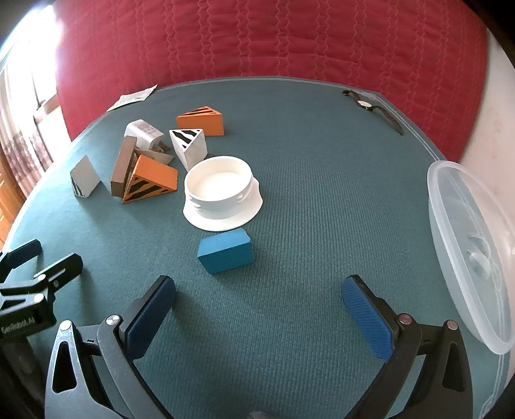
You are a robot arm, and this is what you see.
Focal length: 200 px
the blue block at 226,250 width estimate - 31 mm
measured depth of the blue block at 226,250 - 107 mm
